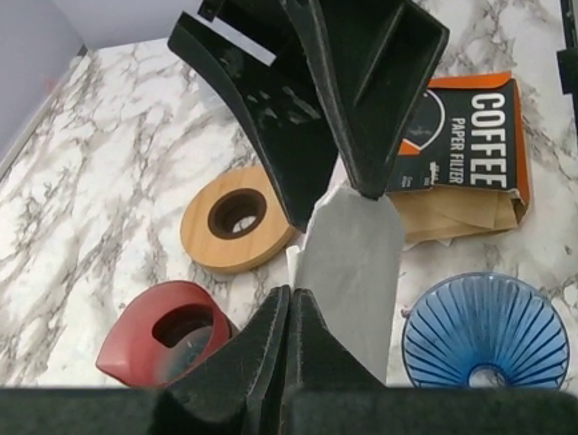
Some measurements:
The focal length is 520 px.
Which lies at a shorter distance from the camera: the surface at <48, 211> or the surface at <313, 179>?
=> The surface at <313, 179>.
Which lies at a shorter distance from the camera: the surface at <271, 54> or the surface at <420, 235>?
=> The surface at <271, 54>.
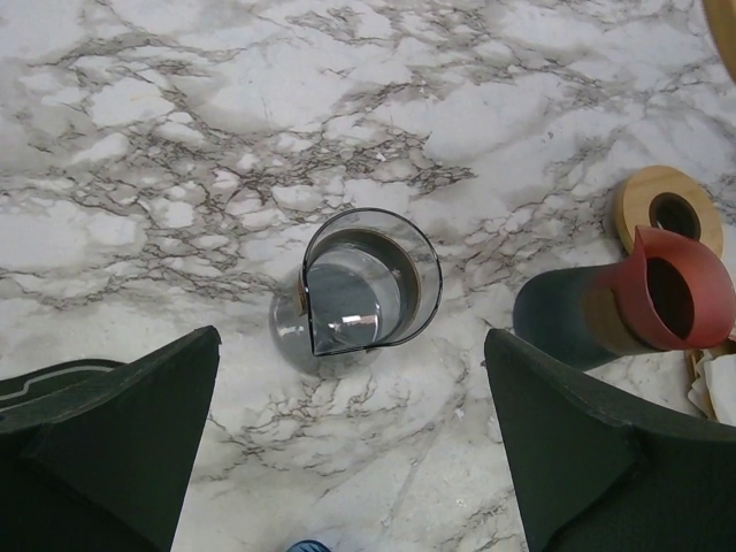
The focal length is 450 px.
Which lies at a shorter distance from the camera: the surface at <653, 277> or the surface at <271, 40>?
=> The surface at <653, 277>.
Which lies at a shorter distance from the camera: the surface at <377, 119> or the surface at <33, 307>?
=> The surface at <33, 307>.
